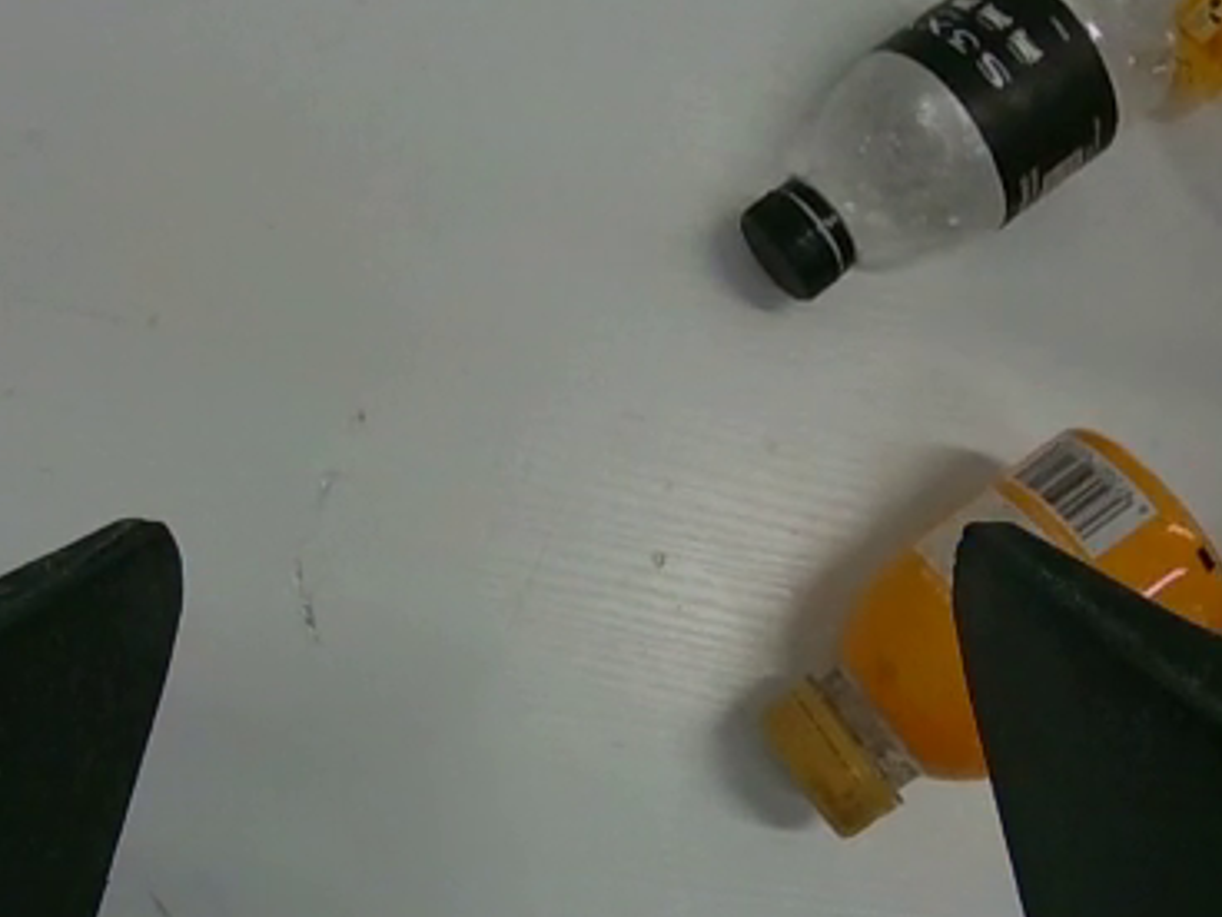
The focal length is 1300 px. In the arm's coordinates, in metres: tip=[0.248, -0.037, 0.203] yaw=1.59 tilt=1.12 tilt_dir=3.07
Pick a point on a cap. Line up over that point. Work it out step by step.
Cap: at (791, 230)
Where the gripper would land: (462, 636)
Gap right in the picture ≈ 0.085 m
Gap up in the picture ≈ 0.107 m
Picture right, in the arm's axes = (cos(yaw), sin(yaw)) = (cos(1.59), sin(1.59)) = (-0.019, 1.000)
Picture up, in the arm's axes = (-sin(yaw), cos(yaw)) = (-1.000, -0.019)
Move = gap right × picture right + gap up × picture up = 0.085 × (-0.019, 1.000) + 0.107 × (-1.000, -0.019) = (-0.109, 0.083) m
New position = tip + move = (0.248, -0.037) + (-0.109, 0.083) = (0.139, 0.046) m
Length of the move = √((-0.109)² + 0.083²) = 0.137 m
Lined up already (within 0.02 m)? 0.137 ≥ 0.02, so no
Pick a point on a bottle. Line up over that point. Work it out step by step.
Bottle: at (874, 722)
Where the gripper would land: (462, 636)
Gap right in the picture ≈ 0.101 m
Gap up in the picture ≈ -0.022 m
Picture right, in the arm's axes = (cos(yaw), sin(yaw)) = (cos(1.59), sin(1.59)) = (-0.019, 1.000)
Picture up, in the arm's axes = (-sin(yaw), cos(yaw)) = (-1.000, -0.019)
Move = gap right × picture right + gap up × picture up = 0.101 × (-0.019, 1.000) + (-0.022) × (-1.000, -0.019) = (0.020, 0.101) m
New position = tip + move = (0.248, -0.037) + (0.020, 0.101) = (0.268, 0.064) m
Length of the move = √(0.020² + 0.101²) = 0.103 m
Lined up already (within 0.02 m)? 0.103 ≥ 0.02, so no
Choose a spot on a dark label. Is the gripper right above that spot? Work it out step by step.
Dark label: at (1007, 41)
Where the gripper would land: (462, 636)
Gap right in the picture ≈ 0.139 m
Gap up in the picture ≈ 0.154 m
Picture right, in the arm's axes = (cos(yaw), sin(yaw)) = (cos(1.59), sin(1.59)) = (-0.019, 1.000)
Picture up, in the arm's axes = (-sin(yaw), cos(yaw)) = (-1.000, -0.019)
Move = gap right × picture right + gap up × picture up = 0.139 × (-0.019, 1.000) + 0.154 × (-1.000, -0.019) = (-0.157, 0.136) m
New position = tip + move = (0.248, -0.037) + (-0.157, 0.136) = (0.091, 0.099) m
Length of the move = √((-0.157)² + 0.136²) = 0.208 m
Lined up (within 0.02 m)? 0.208 ≥ 0.02, so no
